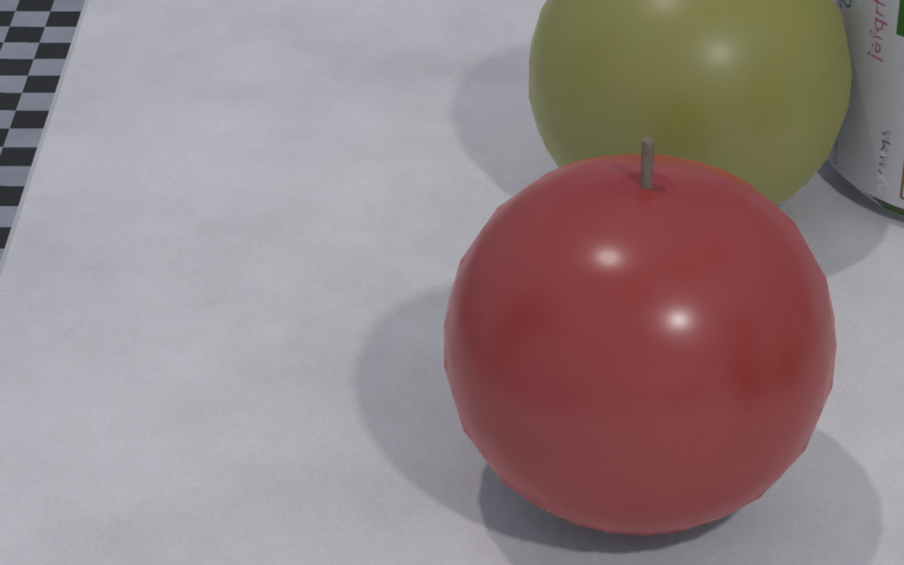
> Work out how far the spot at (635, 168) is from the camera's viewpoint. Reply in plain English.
The estimated depth of the spot at (635, 168) from the camera is 473 mm.
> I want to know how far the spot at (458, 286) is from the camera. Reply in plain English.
The camera's distance to the spot at (458, 286) comes out to 475 mm.
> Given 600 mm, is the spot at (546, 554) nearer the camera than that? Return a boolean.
true
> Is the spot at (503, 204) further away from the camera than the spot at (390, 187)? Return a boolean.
false
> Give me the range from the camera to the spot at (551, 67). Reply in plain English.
From the lens, the spot at (551, 67) is about 568 mm away.
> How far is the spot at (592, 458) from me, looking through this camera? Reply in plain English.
The spot at (592, 458) appears at a camera distance of 454 mm.
